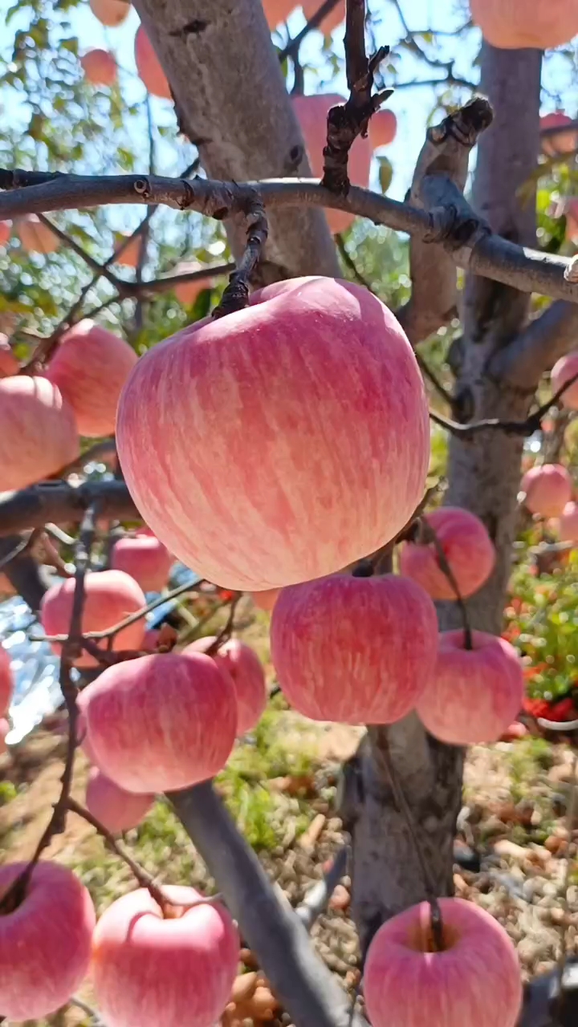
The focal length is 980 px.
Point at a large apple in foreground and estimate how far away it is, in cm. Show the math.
Pixel: (277, 435)
Edge pixels: (150, 527), (409, 345)
Span in pixels = sqrt((409 - 150)**2 + (527 - 345)**2) = 317 px
Actual span ~ 9.0 cm
Distance = focal length * actual span / span in pixels = 980 * 9.0 / 317 = 27.8 cm
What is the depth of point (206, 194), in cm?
26.3
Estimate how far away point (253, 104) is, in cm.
39.6
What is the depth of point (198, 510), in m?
0.283
